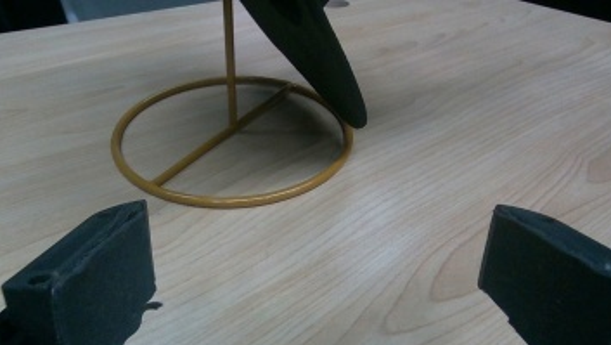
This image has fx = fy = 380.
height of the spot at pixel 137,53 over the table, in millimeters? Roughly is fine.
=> 0
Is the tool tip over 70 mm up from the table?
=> nope
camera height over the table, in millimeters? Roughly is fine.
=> 136
